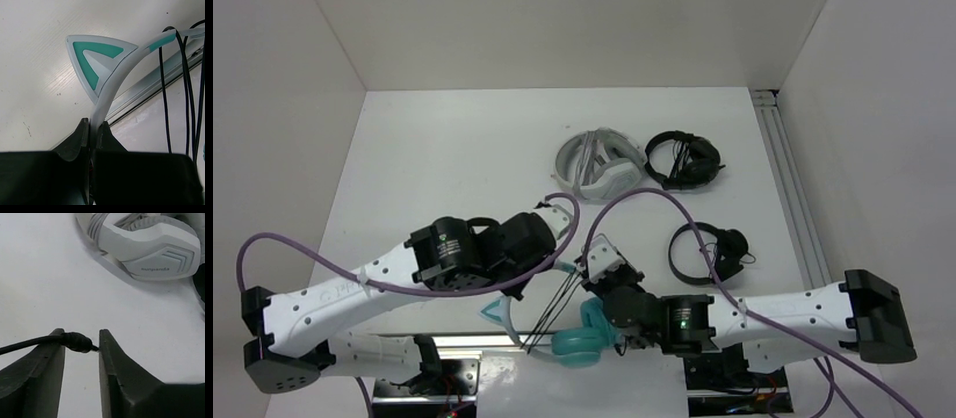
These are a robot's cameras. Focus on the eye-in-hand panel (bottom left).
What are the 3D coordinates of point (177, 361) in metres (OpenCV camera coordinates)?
(0.103, 0.063, 0.402)

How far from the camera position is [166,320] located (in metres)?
0.423

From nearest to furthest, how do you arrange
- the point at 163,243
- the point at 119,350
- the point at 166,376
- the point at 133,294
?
the point at 119,350, the point at 163,243, the point at 166,376, the point at 133,294

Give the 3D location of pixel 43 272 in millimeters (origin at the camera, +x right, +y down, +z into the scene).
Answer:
(-78, -57, 370)

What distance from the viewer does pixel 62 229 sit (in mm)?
412

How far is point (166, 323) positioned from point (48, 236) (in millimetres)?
211

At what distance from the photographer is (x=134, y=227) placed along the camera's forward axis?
381 mm

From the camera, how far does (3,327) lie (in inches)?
12.62

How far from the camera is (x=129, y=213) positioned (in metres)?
0.470

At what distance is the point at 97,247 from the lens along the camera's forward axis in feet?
1.396

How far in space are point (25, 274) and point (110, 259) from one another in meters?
0.134

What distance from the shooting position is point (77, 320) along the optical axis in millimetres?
363

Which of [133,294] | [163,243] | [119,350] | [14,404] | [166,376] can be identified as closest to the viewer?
[14,404]

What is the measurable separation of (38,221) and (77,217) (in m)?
0.057

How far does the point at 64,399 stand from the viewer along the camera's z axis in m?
0.319

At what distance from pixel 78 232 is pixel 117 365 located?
0.359 metres

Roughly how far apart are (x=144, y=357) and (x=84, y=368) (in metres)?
0.087

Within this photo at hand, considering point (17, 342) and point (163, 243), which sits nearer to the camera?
point (17, 342)

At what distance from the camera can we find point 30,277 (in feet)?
1.179

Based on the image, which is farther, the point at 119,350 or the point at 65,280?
the point at 65,280

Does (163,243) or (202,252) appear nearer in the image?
(163,243)

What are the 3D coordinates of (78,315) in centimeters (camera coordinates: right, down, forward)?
(-3.1, 0.0, 36.6)

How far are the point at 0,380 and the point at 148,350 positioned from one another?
0.323 m
